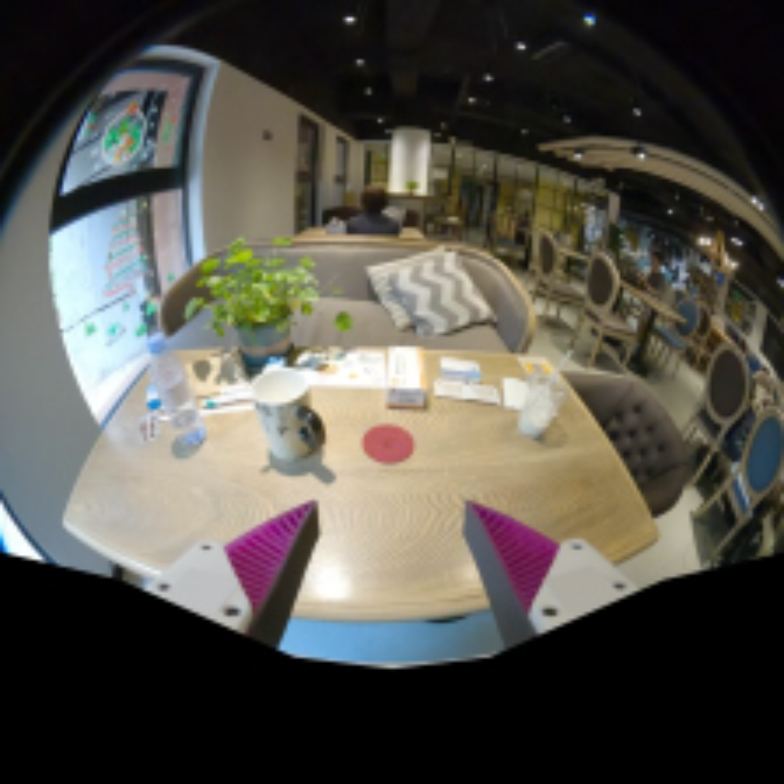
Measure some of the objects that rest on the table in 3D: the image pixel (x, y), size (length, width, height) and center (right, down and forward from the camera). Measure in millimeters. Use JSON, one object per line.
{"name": "white ceramic mug", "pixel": [292, 428], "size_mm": [136, 81, 127], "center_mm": [-160, 50, 453]}

